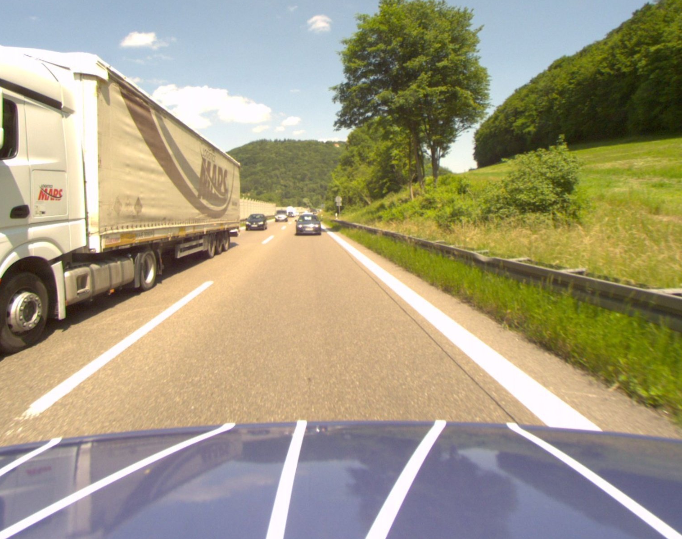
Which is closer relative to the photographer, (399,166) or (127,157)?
(127,157)

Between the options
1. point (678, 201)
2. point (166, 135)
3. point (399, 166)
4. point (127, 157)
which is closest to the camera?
point (127, 157)

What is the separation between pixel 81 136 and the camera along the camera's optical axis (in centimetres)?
571

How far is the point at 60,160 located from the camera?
16.7 feet

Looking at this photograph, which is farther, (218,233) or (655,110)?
(655,110)

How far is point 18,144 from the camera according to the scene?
14.2 ft

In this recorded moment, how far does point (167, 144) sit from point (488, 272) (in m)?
7.30

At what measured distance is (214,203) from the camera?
13792 mm

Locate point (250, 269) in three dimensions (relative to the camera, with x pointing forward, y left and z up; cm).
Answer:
(1212, 273, 4)

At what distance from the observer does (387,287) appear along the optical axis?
29.8 feet

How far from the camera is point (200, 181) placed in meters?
11.8

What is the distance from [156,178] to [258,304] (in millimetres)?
3636

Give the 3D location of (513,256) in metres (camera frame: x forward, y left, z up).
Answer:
(7.09, -2.81, 0.25)

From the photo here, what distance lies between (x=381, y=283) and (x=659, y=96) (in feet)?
303

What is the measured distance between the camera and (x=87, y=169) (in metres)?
5.80

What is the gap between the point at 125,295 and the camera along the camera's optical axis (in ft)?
25.1

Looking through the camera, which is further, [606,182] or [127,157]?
[606,182]

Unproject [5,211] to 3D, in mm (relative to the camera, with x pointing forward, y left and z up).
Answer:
(4152, 3722, 630)

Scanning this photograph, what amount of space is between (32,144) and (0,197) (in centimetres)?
89

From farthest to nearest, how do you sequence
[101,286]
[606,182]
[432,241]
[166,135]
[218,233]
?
[606,182], [218,233], [432,241], [166,135], [101,286]

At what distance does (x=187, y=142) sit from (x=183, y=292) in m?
4.34

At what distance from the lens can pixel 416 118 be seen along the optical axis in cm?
2713

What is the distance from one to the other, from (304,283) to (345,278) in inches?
46.7
